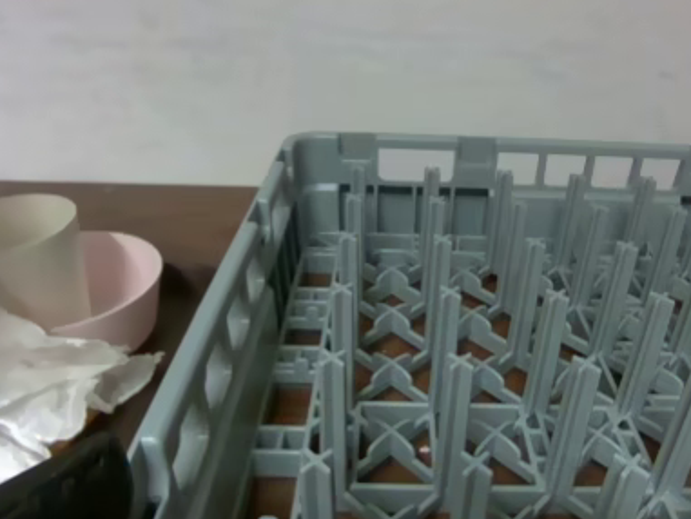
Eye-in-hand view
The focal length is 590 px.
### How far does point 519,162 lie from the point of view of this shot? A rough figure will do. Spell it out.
Fifty centimetres.

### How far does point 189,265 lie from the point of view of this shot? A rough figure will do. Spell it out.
Forty-eight centimetres.

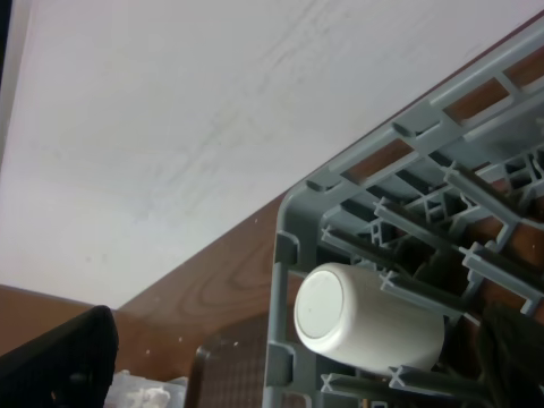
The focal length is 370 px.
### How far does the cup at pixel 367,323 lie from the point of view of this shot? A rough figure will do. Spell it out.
Twenty-two centimetres.

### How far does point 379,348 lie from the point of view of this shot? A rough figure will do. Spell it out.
Twenty-two centimetres.

